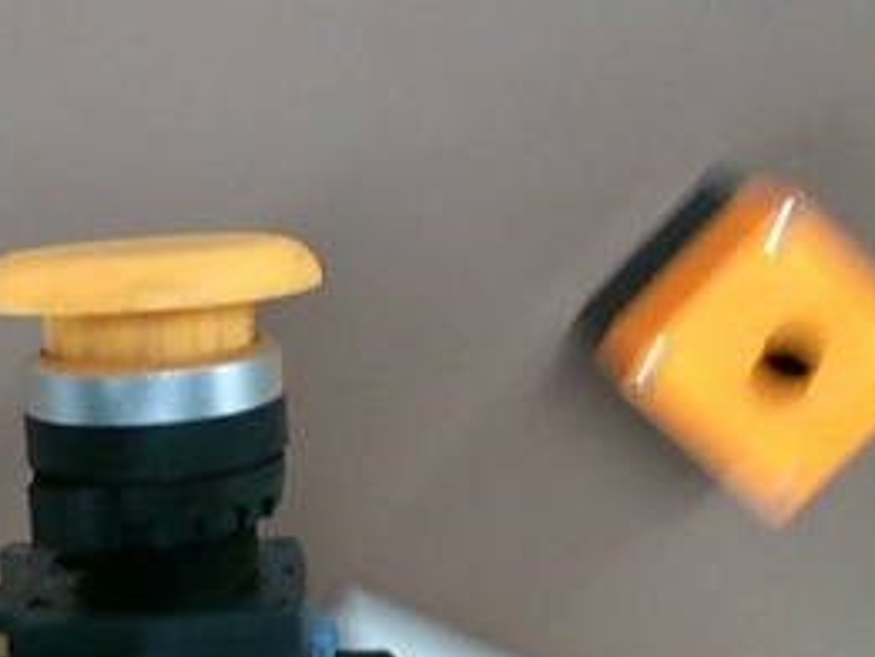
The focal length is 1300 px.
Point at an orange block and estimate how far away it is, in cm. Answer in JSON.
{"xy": [766, 343], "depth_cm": 42.4}
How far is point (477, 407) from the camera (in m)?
0.484
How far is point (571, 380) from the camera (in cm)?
48.3
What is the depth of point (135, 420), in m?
0.146
